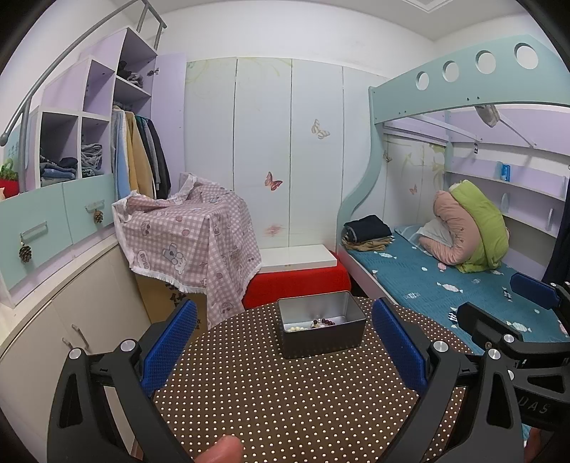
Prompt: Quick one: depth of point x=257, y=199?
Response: 1.57 m

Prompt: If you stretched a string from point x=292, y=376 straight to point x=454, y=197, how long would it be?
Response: 1.58 m

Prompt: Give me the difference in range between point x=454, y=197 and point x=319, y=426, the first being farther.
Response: 1.00 m

